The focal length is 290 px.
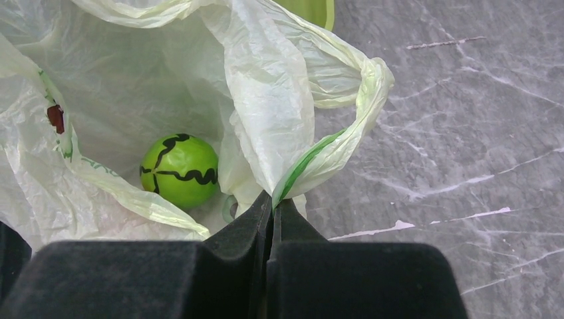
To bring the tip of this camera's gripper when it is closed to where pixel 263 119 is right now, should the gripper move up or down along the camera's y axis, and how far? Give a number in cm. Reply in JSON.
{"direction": "up", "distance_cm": 3.7}

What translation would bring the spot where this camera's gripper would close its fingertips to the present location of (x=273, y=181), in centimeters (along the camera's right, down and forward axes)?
(0.0, -0.8, -2.2)

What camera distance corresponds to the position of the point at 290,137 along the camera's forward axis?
0.136m

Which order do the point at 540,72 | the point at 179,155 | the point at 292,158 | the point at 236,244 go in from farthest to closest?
the point at 540,72 > the point at 179,155 > the point at 292,158 > the point at 236,244

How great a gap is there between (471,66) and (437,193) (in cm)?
17.6

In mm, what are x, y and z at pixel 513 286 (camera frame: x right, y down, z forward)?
(243, 138, 306)

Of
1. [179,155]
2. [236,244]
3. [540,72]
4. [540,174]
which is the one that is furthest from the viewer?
[540,72]

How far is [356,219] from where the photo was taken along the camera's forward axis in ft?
1.090

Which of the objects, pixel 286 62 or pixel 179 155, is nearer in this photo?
pixel 286 62

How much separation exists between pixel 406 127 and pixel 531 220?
171 mm

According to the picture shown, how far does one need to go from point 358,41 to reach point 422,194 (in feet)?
0.708

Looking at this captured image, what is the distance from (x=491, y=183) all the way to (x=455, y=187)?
42 millimetres

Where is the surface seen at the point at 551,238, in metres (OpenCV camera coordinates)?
(0.291, 0.089, 0.315)

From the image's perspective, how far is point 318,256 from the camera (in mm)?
33

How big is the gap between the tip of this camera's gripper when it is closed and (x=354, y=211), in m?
0.208

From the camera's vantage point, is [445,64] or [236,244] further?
[445,64]

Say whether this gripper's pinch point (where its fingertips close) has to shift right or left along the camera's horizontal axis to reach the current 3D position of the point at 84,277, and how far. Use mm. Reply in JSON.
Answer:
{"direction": "left", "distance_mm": 16}

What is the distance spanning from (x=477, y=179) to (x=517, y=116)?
0.320 ft

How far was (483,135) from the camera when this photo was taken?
0.347m

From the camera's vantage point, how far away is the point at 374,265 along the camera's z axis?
0.032 m

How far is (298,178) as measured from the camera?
12.6cm

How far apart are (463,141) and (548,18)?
0.215 m

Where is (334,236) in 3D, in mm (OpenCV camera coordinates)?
(54, 89, 329)

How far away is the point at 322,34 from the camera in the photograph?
164 millimetres

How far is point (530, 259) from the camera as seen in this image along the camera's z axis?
311 millimetres

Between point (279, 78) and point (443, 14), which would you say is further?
point (443, 14)

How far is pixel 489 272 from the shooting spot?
31.0cm
